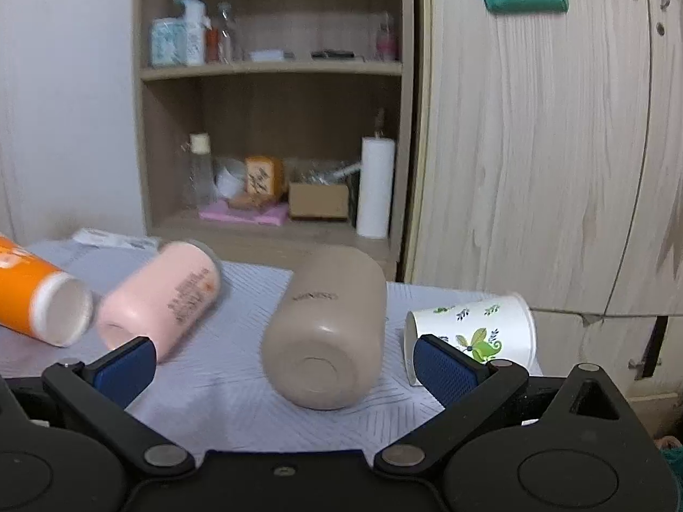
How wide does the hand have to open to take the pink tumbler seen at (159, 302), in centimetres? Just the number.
6.1
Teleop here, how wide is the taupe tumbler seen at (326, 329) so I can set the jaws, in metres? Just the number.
0.069
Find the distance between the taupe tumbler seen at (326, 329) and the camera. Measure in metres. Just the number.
0.214
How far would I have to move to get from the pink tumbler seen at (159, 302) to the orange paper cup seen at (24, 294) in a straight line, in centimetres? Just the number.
11.5
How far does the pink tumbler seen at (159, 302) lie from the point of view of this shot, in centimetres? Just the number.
26.6
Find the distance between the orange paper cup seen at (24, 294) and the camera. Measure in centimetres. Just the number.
26.2
